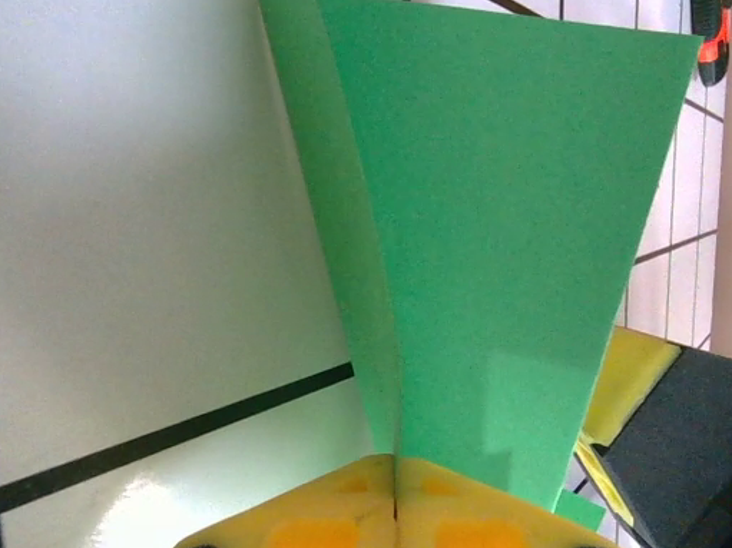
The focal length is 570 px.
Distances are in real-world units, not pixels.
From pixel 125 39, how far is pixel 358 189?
43mm

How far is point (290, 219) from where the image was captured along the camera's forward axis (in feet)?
0.381

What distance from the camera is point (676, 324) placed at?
1.351 feet

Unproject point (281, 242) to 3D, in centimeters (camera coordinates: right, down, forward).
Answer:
(-1.7, -0.6, 11.5)

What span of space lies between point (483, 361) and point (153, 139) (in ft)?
0.246

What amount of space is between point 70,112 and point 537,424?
0.103 m

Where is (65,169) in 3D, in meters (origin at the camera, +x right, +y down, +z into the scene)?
(-0.043, -0.015, 0.083)

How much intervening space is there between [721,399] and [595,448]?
0.115 ft

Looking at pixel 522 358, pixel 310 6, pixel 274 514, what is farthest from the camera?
pixel 522 358

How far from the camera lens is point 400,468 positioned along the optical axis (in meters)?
0.083

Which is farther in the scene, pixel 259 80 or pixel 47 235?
pixel 259 80

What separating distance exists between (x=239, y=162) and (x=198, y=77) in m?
0.016

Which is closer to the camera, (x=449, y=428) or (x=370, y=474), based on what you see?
(x=370, y=474)

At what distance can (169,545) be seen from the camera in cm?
10.0

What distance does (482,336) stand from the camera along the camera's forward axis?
11.6 centimetres

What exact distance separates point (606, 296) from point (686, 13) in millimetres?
353

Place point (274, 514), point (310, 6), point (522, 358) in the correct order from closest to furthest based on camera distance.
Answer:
point (274, 514) < point (310, 6) < point (522, 358)

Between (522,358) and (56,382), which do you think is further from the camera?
(522,358)

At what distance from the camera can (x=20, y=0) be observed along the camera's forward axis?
0.077 meters

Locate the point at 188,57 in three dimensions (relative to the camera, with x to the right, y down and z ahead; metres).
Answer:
(-0.030, -0.037, 0.096)

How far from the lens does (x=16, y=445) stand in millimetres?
80

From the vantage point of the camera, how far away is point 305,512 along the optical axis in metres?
0.072

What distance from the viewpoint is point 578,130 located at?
0.105 metres
